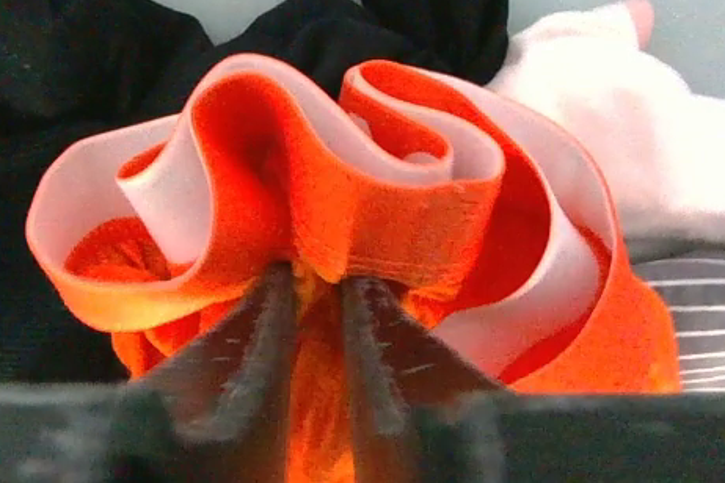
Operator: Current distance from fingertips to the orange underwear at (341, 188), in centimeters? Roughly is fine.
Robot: 5 centimeters away.
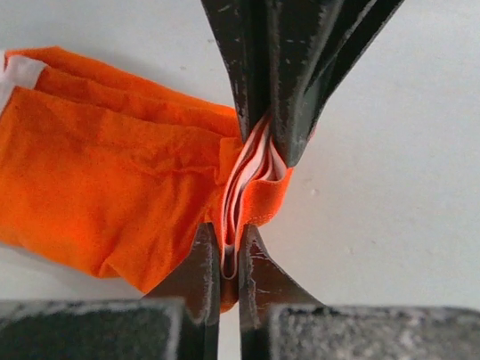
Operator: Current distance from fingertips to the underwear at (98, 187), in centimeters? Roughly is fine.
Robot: 8 centimeters away.
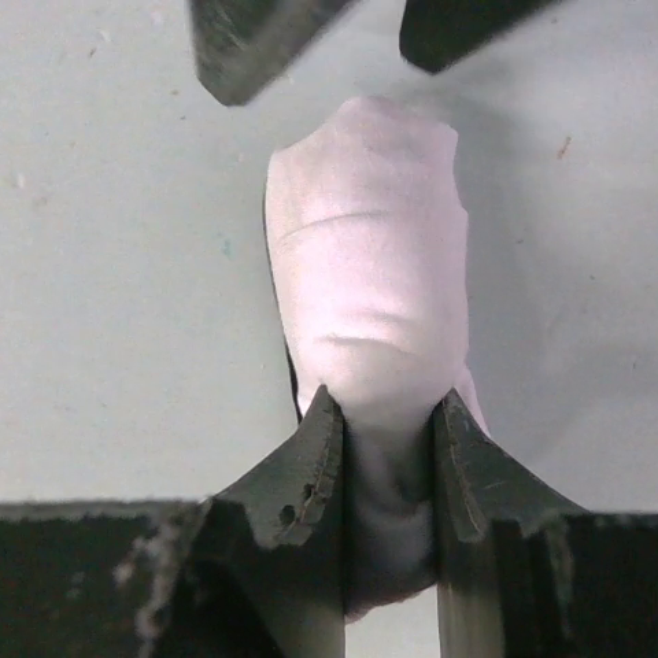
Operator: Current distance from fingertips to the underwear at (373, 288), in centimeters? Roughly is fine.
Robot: 4 centimeters away.
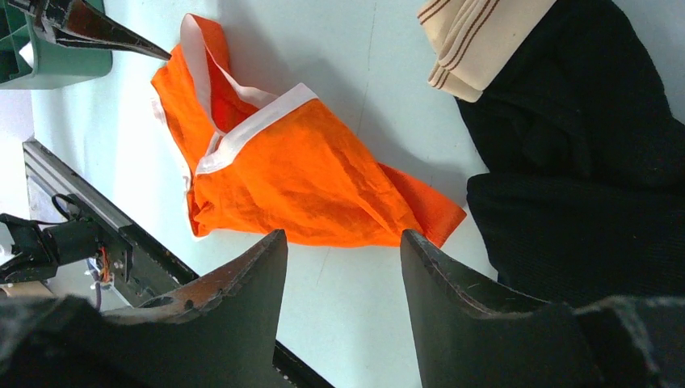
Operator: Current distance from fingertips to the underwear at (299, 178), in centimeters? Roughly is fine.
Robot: 14 centimeters away.
